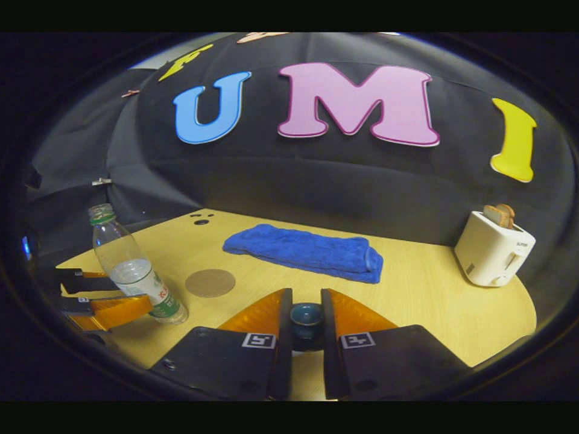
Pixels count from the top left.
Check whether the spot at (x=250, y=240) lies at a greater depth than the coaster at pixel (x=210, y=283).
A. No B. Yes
B.

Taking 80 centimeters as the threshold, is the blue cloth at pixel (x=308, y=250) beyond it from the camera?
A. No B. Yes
A.

